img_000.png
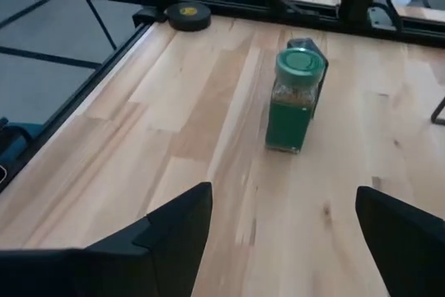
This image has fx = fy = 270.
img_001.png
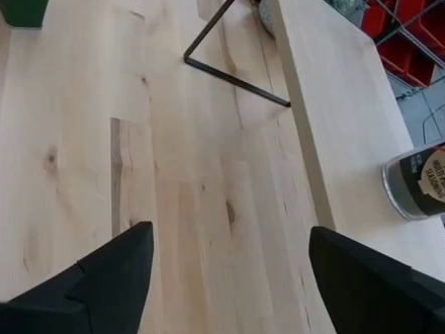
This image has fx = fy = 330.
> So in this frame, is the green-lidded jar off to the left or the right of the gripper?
left
